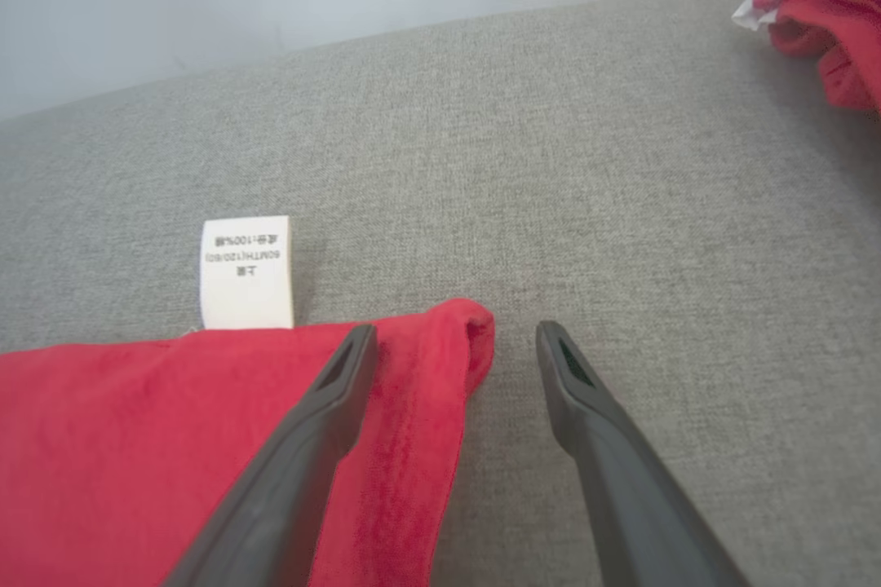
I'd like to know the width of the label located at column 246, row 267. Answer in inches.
About 1.0 inches
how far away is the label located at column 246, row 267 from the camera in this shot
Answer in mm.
About 117 millimeters
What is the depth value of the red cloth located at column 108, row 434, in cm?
About 11.0 centimeters
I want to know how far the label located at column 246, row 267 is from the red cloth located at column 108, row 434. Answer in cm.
About 6.1 centimeters
